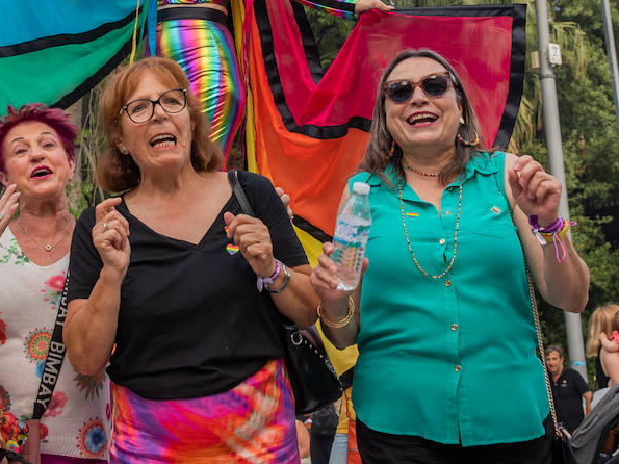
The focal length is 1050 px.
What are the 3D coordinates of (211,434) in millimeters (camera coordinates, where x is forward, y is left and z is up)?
(2580, 239, -487)

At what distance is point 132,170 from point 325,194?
1.79 meters

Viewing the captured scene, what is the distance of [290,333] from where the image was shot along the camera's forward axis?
9.09ft

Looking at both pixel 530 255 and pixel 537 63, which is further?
pixel 537 63

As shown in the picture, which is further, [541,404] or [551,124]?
[551,124]

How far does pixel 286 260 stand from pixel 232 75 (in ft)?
6.11

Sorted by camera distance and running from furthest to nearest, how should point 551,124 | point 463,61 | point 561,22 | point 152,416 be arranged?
point 561,22, point 551,124, point 463,61, point 152,416

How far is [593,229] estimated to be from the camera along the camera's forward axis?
884 inches

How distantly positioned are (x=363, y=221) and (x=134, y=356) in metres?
0.67

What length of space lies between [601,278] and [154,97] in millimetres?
20217

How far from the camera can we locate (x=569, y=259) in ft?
9.27

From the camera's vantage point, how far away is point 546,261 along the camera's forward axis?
2831 mm

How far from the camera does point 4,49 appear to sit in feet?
16.0

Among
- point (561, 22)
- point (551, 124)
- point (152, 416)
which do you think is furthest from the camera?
point (561, 22)

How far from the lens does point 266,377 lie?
267 cm

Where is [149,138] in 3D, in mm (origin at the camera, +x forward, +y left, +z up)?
(2806, 430, 250)

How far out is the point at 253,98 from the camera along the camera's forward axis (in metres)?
4.73

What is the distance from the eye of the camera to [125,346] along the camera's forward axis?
2.67 meters

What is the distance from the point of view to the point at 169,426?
2.58 meters

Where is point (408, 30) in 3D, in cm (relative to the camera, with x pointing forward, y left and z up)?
(447, -41, 85)

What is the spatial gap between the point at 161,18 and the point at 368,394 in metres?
2.32

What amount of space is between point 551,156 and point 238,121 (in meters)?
9.69
